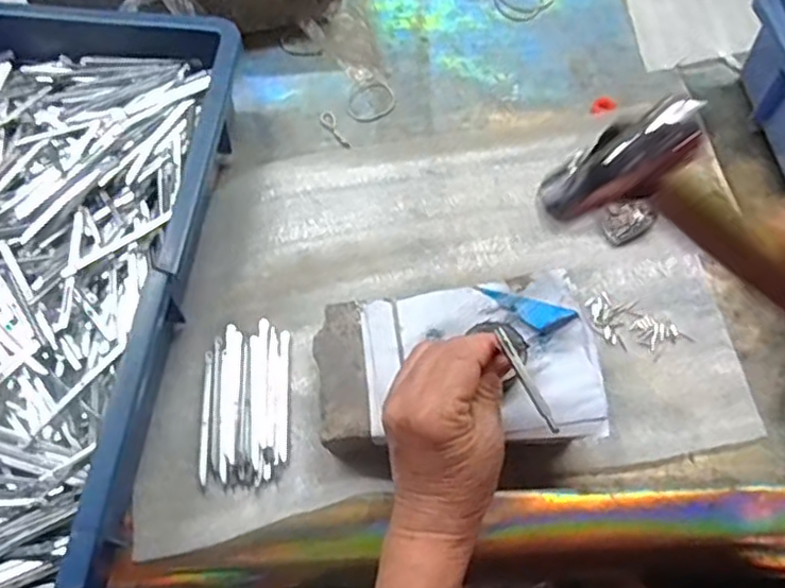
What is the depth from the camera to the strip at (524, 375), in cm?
34.4
